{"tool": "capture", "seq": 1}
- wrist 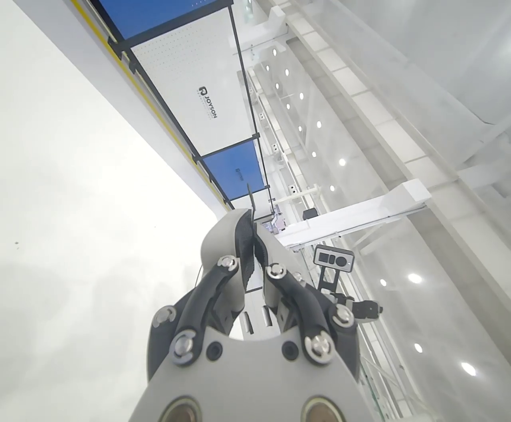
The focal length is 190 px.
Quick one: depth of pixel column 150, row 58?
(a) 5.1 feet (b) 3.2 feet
a
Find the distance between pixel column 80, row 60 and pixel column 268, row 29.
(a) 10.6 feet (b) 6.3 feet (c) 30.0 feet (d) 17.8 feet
d
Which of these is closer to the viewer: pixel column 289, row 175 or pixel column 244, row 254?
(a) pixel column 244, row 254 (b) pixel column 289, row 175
a
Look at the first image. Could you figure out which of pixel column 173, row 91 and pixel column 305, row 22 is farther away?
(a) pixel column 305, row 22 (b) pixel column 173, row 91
a
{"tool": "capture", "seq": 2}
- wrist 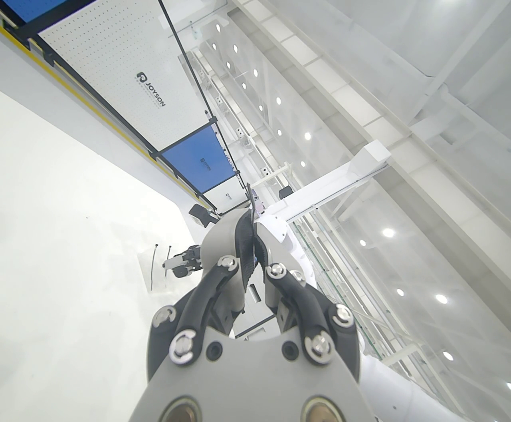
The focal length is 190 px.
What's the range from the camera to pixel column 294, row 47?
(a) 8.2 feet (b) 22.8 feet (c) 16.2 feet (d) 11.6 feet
d
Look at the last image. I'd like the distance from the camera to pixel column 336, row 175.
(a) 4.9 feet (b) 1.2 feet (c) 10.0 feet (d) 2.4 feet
c
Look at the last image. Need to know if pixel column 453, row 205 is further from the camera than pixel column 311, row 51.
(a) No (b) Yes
a
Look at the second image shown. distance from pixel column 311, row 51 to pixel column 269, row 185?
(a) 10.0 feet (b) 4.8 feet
a
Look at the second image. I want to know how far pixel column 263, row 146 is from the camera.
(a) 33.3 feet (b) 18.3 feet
b
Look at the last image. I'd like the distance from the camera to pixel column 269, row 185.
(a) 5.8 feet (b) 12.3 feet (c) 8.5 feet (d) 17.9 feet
d
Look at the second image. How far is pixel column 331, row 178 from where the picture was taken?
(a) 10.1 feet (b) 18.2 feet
a
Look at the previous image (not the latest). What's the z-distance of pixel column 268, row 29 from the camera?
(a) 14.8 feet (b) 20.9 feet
a
